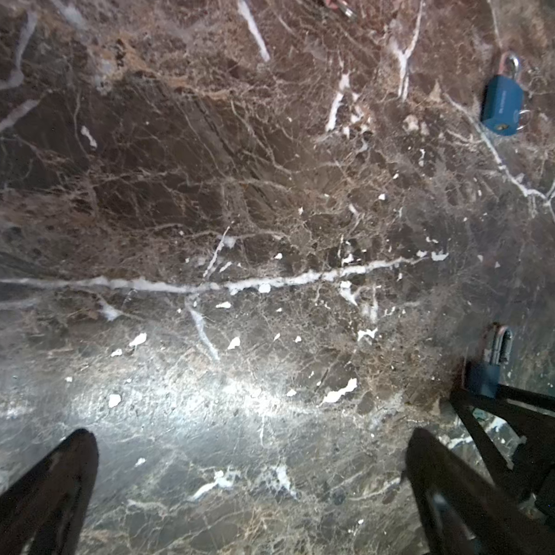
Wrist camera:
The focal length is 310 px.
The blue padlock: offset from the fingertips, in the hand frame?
The blue padlock is 21.6 cm right, 9.1 cm up and 22.7 cm forward.
